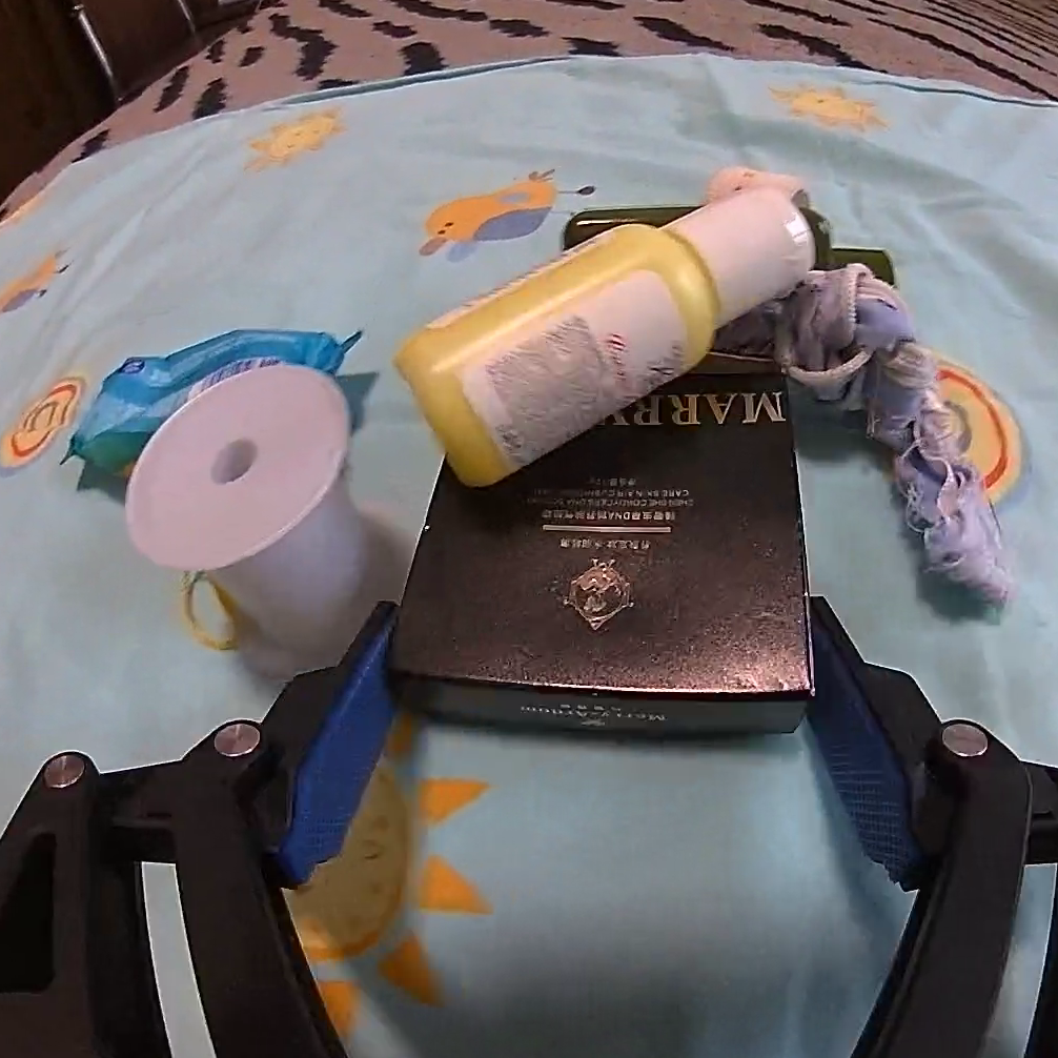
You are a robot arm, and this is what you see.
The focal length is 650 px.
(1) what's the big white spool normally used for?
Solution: winding thread, string or ribbon
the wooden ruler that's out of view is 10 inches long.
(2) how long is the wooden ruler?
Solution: the wooden ruler is 10 inches long.
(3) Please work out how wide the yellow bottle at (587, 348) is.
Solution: 2.9 centimetres
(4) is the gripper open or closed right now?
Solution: open, around the dark box
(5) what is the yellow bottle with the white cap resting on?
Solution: it's lying partly on top of the dark box.
